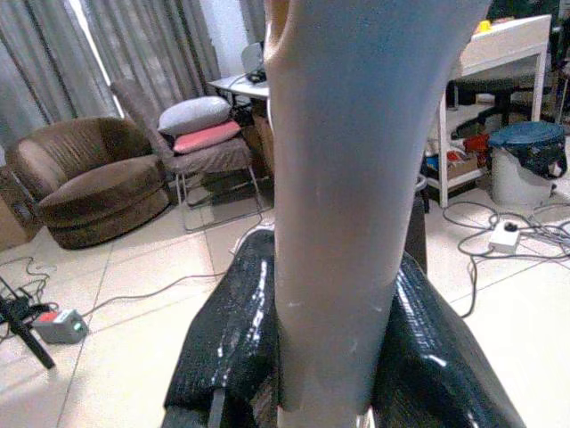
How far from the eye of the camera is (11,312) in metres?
1.10

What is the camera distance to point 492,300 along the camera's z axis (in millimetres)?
1029

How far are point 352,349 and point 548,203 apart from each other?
1.62 metres

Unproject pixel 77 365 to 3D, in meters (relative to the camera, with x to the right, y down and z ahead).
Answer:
(-0.685, 0.484, 1.170)

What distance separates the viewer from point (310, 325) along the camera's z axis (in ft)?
0.20

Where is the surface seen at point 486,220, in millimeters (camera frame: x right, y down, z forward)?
(744, 18, 1356)

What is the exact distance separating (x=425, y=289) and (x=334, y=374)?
0.075 feet

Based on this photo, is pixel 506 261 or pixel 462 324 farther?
pixel 506 261

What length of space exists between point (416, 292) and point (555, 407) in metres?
0.98

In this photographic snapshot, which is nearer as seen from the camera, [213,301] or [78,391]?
[213,301]

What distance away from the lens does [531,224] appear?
127.5cm

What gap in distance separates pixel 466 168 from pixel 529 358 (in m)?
0.84

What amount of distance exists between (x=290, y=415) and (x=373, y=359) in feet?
0.07

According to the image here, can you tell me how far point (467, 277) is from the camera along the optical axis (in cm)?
112.3

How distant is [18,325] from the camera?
1.10 m

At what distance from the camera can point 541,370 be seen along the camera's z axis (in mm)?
841

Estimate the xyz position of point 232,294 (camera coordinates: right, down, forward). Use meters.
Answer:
(-0.010, 0.014, 0.064)

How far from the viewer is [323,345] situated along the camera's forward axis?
2.43 inches

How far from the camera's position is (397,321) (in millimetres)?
62

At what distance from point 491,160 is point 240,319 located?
62.66 inches
